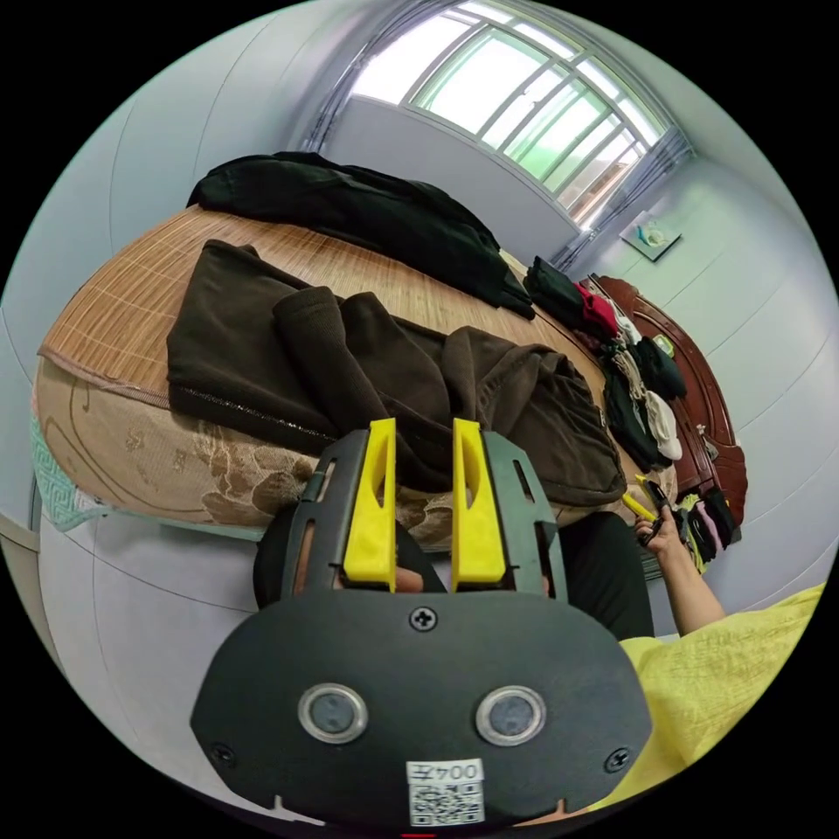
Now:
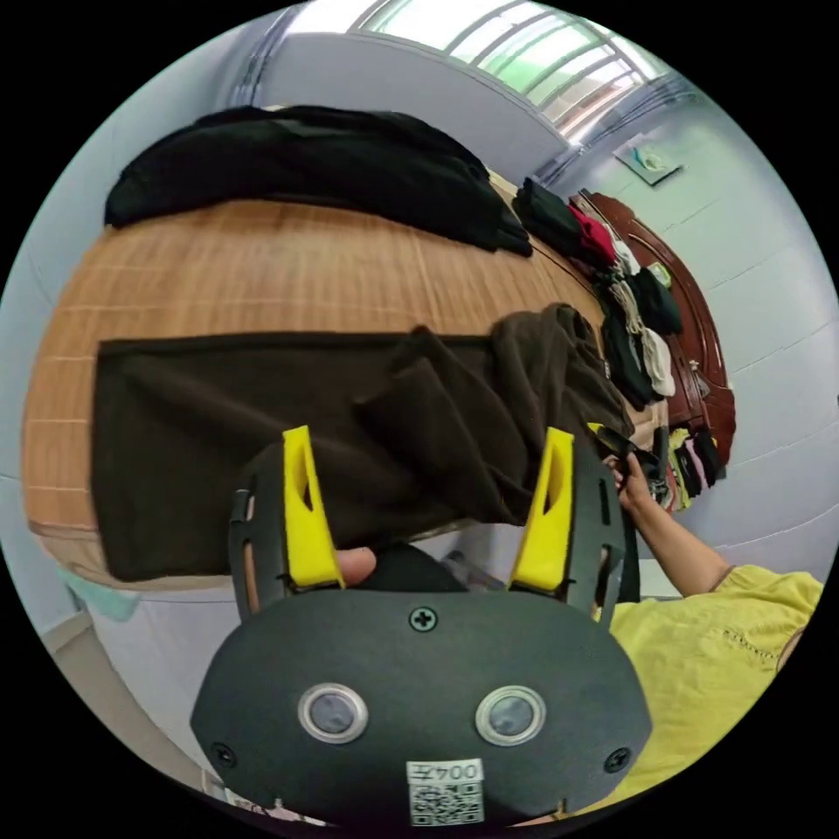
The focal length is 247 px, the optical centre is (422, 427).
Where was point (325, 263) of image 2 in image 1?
[351, 279]
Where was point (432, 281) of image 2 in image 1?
[436, 312]
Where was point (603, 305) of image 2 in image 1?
[606, 374]
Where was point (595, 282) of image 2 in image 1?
[600, 355]
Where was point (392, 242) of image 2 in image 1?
[408, 281]
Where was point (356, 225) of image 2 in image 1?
[381, 264]
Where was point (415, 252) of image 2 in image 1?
[426, 292]
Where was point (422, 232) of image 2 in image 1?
[435, 281]
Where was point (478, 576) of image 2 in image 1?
hidden
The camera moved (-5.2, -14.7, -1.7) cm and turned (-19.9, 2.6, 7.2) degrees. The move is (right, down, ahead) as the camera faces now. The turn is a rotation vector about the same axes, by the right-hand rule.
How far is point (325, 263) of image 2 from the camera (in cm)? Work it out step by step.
Same point in image 1: (351, 279)
Lens distortion: too large to triangulate
Depth by eye ≈ 32.0 cm
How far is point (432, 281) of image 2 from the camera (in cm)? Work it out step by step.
Same point in image 1: (436, 312)
Lens distortion: too large to triangulate
Depth by eye ≈ 41.9 cm
